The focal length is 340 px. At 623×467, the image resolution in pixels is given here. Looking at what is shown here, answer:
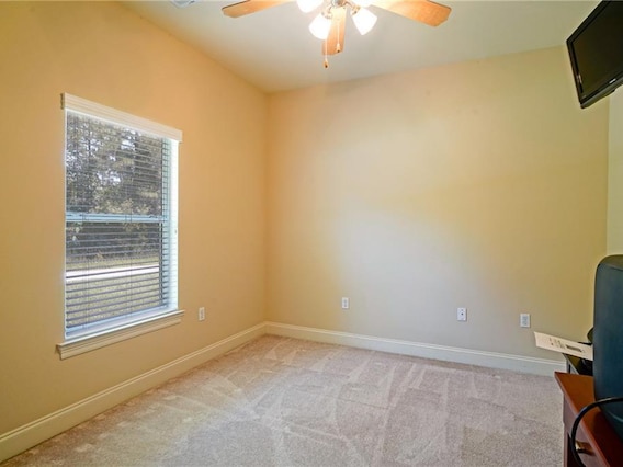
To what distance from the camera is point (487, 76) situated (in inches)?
118

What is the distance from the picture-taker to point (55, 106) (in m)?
2.02

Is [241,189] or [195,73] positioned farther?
[241,189]

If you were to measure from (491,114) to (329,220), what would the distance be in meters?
1.81

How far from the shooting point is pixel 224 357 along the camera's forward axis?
10.5 ft

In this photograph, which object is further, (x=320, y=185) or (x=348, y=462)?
(x=320, y=185)

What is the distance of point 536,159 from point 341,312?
2.29 m

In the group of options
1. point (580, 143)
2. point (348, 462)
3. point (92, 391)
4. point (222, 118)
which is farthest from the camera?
point (222, 118)

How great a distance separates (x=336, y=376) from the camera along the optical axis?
2.80 m

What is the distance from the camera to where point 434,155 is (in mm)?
3187

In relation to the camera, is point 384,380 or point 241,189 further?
point 241,189

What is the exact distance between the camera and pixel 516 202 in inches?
115

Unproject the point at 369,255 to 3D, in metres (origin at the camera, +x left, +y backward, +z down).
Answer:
(-0.59, -3.47, 0.23)

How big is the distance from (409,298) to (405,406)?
1171 millimetres

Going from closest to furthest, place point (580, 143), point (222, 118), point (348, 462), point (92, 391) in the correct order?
point (348, 462) → point (92, 391) → point (580, 143) → point (222, 118)

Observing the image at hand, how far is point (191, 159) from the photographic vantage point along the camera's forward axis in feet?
9.66

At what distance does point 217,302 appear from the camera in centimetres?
327

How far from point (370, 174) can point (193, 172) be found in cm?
170

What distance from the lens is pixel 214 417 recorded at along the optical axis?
2.18 metres

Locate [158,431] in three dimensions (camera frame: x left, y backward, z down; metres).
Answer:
(0.91, -2.03, 1.17)

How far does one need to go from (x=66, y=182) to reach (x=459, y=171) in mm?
3040

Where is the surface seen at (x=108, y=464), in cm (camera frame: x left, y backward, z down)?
(104, -175, 118)

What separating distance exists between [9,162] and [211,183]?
1.50 m
